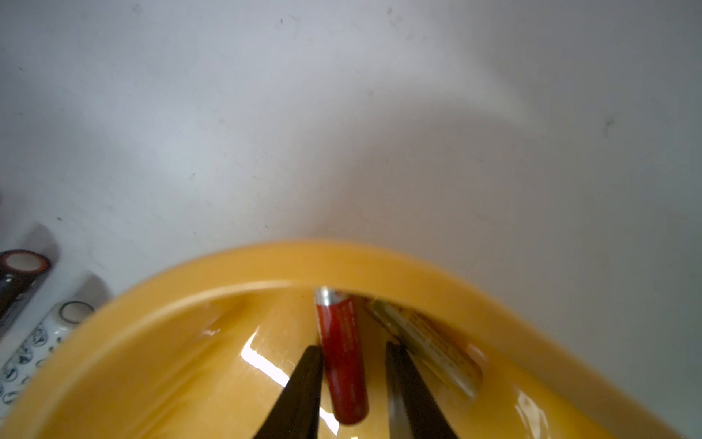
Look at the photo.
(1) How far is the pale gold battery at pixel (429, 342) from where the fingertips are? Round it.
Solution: 3 cm
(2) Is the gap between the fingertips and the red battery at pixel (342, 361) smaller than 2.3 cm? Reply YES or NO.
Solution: YES
